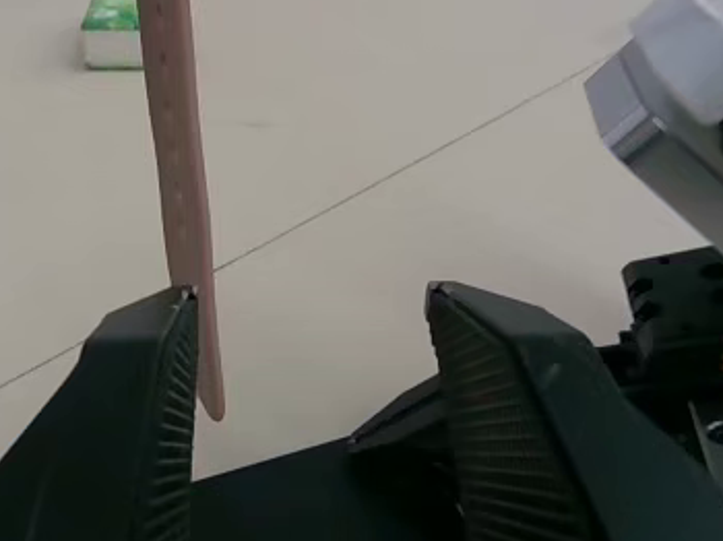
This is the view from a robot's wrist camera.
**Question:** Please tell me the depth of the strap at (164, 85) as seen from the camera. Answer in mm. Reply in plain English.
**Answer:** I'd say 111 millimetres.

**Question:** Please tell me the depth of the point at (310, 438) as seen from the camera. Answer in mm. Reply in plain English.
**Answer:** I'd say 227 millimetres.

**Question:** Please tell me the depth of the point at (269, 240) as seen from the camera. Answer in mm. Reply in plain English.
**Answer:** I'd say 313 millimetres.

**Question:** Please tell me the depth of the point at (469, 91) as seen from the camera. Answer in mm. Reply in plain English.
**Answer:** I'd say 446 millimetres.

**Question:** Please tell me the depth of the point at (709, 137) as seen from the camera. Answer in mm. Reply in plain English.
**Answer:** I'd say 134 millimetres.

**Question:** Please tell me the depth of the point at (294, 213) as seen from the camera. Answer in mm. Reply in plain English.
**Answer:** I'd say 332 millimetres.

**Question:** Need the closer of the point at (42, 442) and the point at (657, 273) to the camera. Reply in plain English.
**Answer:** The point at (42, 442) is the nearer one.

